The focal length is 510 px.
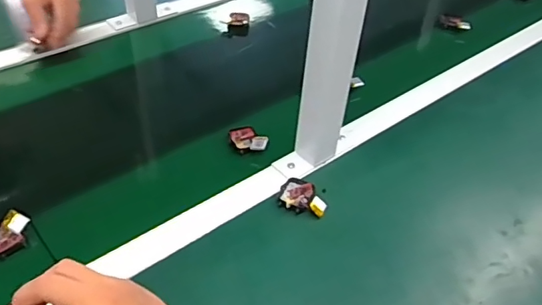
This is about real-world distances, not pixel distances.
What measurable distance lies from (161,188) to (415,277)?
0.67 meters

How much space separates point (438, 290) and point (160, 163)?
2.240ft

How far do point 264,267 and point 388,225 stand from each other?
6.01 inches

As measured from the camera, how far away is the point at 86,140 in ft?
3.98

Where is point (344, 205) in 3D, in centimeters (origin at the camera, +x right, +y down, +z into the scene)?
(8.6, 6.1, 59.0)

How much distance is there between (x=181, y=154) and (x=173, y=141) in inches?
1.23

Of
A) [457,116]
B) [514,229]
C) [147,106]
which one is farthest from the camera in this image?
[147,106]

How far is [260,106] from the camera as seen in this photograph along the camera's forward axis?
97.2 cm

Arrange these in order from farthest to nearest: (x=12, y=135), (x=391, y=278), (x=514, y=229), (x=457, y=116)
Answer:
1. (x=12, y=135)
2. (x=457, y=116)
3. (x=514, y=229)
4. (x=391, y=278)

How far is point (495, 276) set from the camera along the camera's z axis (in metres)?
0.54

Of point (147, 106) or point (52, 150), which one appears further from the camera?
point (52, 150)

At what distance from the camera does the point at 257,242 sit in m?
0.55

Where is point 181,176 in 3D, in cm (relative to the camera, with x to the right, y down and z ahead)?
(-18.7, 5.1, 107.2)

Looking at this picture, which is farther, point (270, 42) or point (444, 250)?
point (270, 42)

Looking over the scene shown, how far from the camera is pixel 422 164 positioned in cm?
67.5

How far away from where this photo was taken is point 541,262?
0.55 meters

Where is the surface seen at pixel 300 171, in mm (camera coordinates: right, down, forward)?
(37, 24, 639)

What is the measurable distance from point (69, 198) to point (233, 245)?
2.583ft

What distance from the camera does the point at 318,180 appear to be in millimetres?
619

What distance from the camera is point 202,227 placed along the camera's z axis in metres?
0.58

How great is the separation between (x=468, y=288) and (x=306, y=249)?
175 mm

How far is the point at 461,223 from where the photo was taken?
0.59 m
